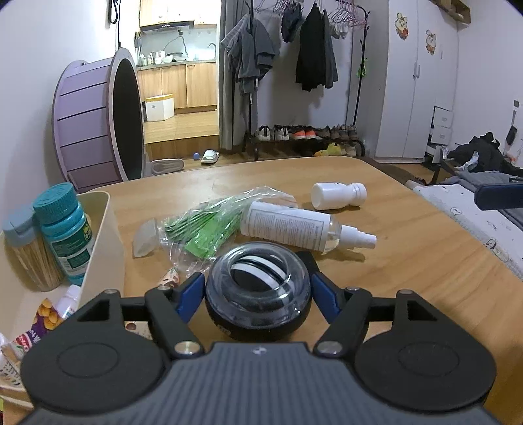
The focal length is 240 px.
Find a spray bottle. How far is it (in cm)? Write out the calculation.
Position in the image: (294, 229)
Edge pixels: (242, 216), (375, 244)
Span in the image = sqrt((375 - 242)^2 + (244 - 216)^2) = 136 px
True span: about 13.7 cm
Depth = focal length * true span / span in the image = 240 * 13.7 / 136 = 24.2 cm
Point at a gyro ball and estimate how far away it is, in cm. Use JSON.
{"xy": [257, 288], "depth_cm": 13.1}
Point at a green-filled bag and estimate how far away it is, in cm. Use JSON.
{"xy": [212, 226], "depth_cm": 23.9}
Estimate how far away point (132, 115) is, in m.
1.370
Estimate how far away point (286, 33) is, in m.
1.471
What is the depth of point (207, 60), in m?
2.832
